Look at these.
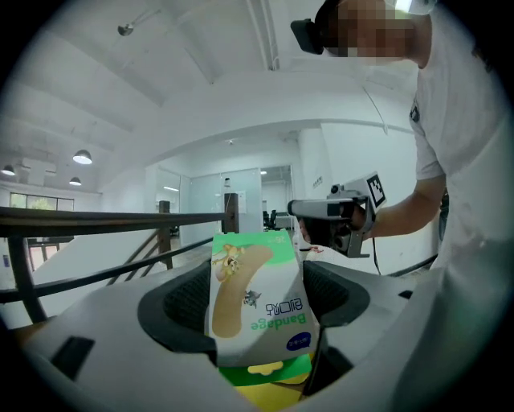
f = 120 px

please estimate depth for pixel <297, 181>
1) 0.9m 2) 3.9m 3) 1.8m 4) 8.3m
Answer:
2
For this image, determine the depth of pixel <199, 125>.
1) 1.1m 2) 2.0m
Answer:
2
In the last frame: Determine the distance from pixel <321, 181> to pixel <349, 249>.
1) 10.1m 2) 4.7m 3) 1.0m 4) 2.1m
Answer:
4
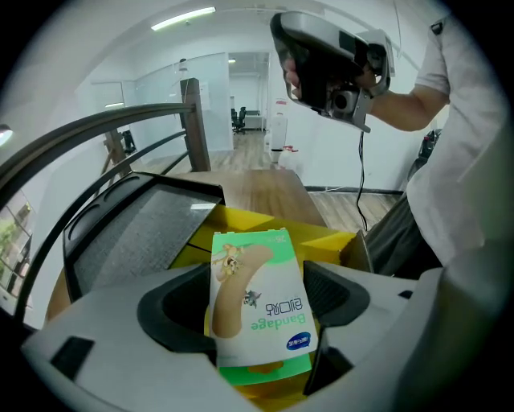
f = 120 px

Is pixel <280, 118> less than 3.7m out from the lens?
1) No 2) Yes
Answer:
2
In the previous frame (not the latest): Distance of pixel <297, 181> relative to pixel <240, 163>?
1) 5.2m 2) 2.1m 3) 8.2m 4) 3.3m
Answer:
2
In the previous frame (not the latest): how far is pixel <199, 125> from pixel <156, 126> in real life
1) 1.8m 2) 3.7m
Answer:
1
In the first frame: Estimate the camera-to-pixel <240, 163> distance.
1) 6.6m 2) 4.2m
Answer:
2
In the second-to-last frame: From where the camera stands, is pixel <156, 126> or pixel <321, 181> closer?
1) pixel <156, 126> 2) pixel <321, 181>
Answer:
2
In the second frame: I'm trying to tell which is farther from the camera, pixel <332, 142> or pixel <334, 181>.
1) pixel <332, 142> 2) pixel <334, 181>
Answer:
2
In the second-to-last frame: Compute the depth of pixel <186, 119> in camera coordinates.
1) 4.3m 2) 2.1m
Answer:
2
